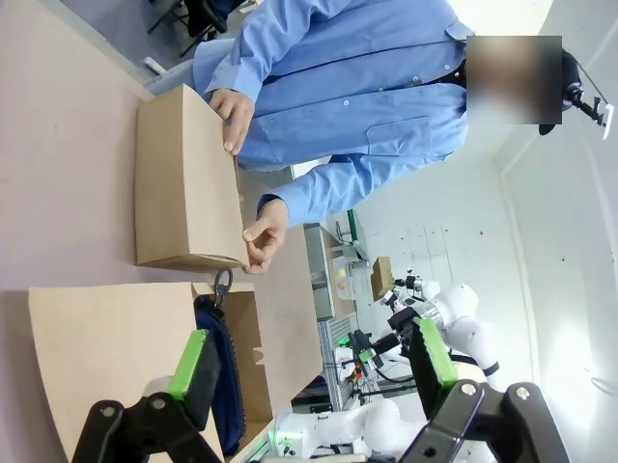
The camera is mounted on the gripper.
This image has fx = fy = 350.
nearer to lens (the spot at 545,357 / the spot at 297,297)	spot at 297,297
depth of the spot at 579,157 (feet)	7.2
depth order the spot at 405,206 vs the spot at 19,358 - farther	spot at 405,206
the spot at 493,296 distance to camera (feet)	11.3
